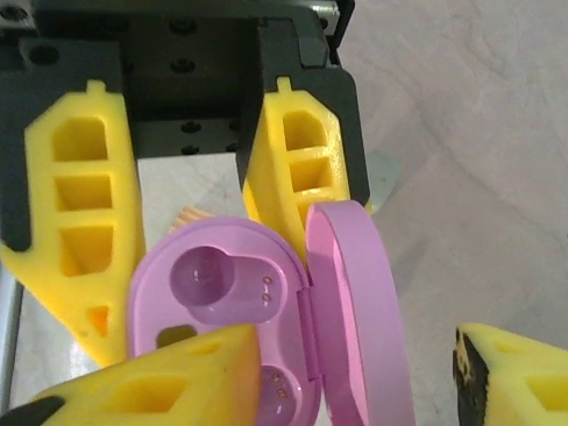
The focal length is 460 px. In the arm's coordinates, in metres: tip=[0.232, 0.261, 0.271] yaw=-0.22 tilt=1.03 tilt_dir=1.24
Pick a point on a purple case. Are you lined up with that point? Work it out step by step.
Purple case: at (327, 322)
Where the gripper would land if lowered straight down: (356, 348)
Error right in the image: about -0.006 m
Error up in the image: about 0.007 m
Image right, in the arm's axes = (cos(yaw), sin(yaw)) = (cos(-0.22), sin(-0.22)) = (0.976, -0.218)
Image up, in the arm's axes = (-sin(yaw), cos(yaw)) = (0.218, 0.976)
Move = error right * image right + error up * image up = -0.006 * (0.976, -0.218) + 0.007 * (0.218, 0.976) = (-0.004, 0.008) m
New position = tip + move = (0.232, 0.261) + (-0.004, 0.008) = (0.228, 0.269) m
Distance to move = sqrt((-0.004)^2 + 0.008^2) = 0.009 m
Lined up (within 0.02 m)? 0.009 < 0.02, so yes
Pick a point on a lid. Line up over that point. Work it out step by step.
Lid: at (363, 366)
Where the gripper would land if lowered straight down: (356, 348)
Error right in the image: about -0.003 m
Error up in the image: about -0.007 m
Image right, in the arm's axes = (cos(yaw), sin(yaw)) = (cos(-0.22), sin(-0.22)) = (0.976, -0.218)
Image up, in the arm's axes = (-sin(yaw), cos(yaw)) = (0.218, 0.976)
Move = error right * image right + error up * image up = -0.003 * (0.976, -0.218) + (-0.007) * (0.218, 0.976) = (-0.004, -0.006) m
New position = tip + move = (0.232, 0.261) + (-0.004, -0.006) = (0.228, 0.255) m
Distance to move = sqrt((-0.004)^2 + (-0.006)^2) = 0.007 m
Lined up before the move (within 0.02 m)? 0.007 < 0.02, so yes
